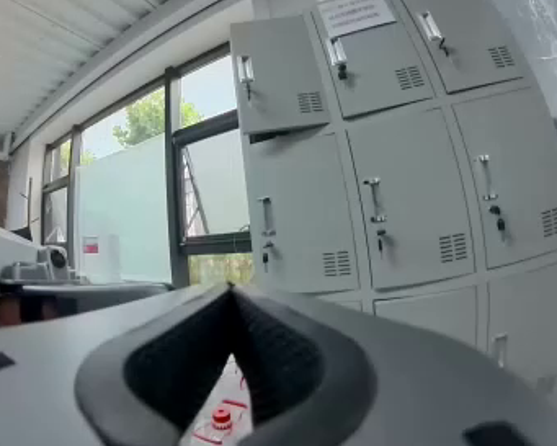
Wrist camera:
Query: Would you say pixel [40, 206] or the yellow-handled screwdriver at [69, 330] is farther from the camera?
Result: Yellow-handled screwdriver not visible.
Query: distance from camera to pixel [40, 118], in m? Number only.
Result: 1.959
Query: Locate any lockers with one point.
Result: [381, 175]
